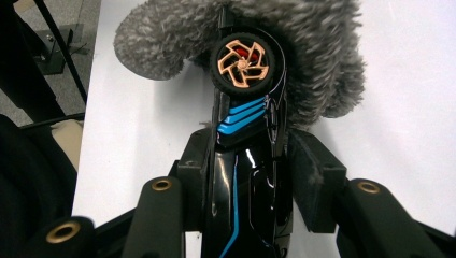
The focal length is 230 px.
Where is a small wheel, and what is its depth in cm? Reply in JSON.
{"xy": [242, 61], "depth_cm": 7.9}
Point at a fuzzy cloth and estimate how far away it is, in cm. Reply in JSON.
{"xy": [167, 31], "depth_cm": 12.4}
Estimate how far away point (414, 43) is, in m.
0.236
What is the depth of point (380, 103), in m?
0.199
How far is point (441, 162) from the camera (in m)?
0.174
